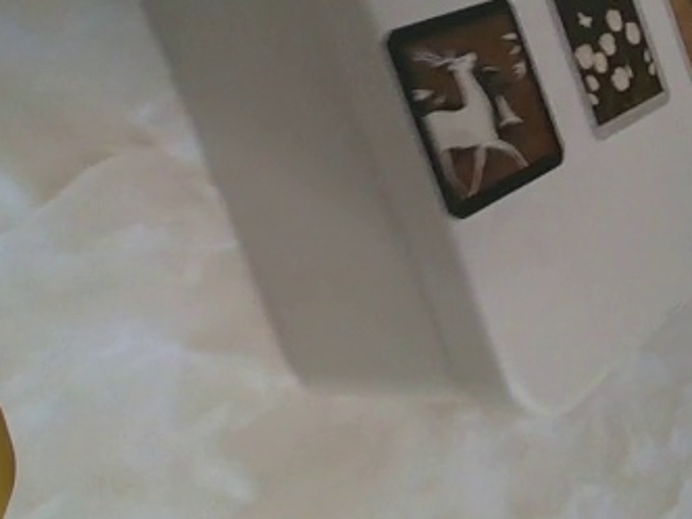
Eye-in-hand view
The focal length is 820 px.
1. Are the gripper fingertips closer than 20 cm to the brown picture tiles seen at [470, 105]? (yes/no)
yes
